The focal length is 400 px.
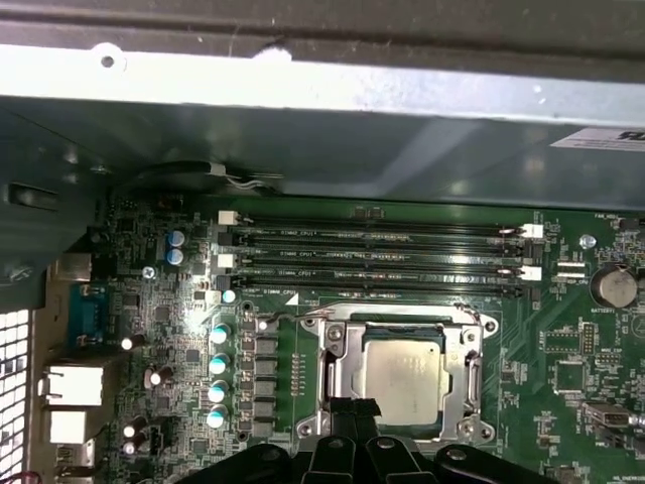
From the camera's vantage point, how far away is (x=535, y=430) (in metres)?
0.209

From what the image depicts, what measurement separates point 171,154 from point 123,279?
0.295 feet

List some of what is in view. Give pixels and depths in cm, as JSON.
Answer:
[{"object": "green board", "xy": [564, 352], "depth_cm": 21.0}]

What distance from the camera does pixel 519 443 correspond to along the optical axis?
0.682 feet

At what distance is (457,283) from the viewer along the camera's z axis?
8.12 inches

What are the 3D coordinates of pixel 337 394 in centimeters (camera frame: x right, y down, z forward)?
(0.7, 7.3, 19.7)

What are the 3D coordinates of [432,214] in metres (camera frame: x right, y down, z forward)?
(0.057, -0.017, 0.207)

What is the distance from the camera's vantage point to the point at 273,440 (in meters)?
0.203

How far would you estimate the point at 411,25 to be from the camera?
55mm

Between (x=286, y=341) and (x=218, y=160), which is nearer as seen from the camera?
(x=218, y=160)

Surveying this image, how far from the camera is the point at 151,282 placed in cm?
20.1

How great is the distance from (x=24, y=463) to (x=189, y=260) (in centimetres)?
10.6

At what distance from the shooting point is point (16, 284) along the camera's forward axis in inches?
6.04

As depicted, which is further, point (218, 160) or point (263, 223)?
point (263, 223)

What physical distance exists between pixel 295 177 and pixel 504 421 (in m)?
0.166

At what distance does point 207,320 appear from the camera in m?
0.202

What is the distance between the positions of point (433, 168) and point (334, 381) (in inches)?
4.58

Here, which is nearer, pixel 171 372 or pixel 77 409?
pixel 77 409
